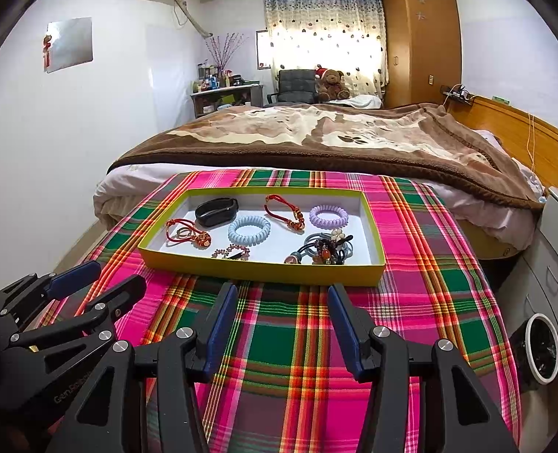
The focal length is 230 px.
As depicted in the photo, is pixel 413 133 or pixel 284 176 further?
pixel 413 133

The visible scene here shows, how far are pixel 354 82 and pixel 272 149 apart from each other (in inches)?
89.32

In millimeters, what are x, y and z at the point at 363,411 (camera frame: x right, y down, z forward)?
(64, 139, 118)

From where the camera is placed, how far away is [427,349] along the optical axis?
0.064m

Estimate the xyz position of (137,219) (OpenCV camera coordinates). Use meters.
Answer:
(-0.251, -0.014, 0.343)

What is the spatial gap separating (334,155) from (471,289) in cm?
46.0

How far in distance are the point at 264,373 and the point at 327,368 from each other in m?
0.051

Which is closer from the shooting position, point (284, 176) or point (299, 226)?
point (299, 226)

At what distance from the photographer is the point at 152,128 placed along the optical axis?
164.6 centimetres

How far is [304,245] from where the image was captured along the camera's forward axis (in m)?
0.259

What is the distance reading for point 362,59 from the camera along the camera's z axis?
191.4 cm

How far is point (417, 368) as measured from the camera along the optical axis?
0.193ft

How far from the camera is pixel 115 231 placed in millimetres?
313

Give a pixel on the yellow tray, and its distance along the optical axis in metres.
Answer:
[260, 273], 0.219 metres

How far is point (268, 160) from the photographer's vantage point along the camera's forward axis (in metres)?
0.591

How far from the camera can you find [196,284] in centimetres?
23.0

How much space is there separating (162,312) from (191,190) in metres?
0.213

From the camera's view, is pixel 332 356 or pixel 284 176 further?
pixel 284 176
